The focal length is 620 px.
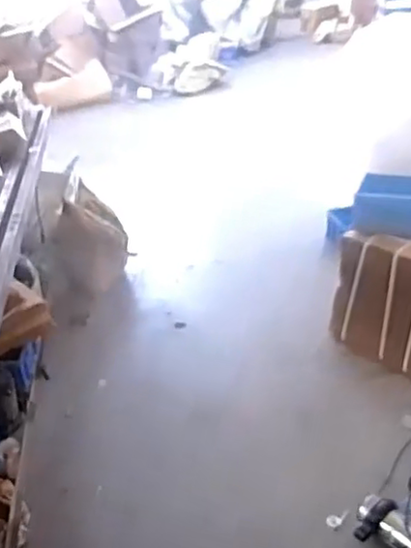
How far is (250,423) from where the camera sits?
8.533ft

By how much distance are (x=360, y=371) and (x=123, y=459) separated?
0.987 meters

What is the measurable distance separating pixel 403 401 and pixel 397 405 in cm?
2.9

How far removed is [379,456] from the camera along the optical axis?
2.370m

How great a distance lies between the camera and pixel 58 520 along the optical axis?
2.199 m

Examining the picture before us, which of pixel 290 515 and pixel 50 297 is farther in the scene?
pixel 50 297

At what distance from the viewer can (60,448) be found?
2.329 meters

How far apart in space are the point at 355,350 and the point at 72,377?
3.696 feet

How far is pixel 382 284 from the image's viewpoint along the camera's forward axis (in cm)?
241.5

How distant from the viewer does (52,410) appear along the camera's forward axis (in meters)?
2.391

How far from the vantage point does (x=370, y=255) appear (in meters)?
2.430

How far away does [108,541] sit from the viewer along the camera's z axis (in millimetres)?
2192

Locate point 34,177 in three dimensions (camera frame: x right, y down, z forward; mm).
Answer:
(-623, -334, 2318)

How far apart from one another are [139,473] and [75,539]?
37.2cm

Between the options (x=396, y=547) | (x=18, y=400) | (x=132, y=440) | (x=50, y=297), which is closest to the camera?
(x=396, y=547)

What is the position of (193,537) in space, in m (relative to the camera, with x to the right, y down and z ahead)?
(-0.039, 1.023, 2.300)

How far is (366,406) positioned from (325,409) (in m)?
0.181

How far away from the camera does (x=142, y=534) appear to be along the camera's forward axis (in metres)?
2.233

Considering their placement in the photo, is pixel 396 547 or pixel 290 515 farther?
pixel 290 515

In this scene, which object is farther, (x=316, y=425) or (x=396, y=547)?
(x=316, y=425)

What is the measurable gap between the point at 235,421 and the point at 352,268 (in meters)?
0.763

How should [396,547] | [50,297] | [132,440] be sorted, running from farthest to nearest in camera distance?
[50,297]
[132,440]
[396,547]

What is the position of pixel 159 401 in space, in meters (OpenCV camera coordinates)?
(-0.198, 0.542, 2.609)
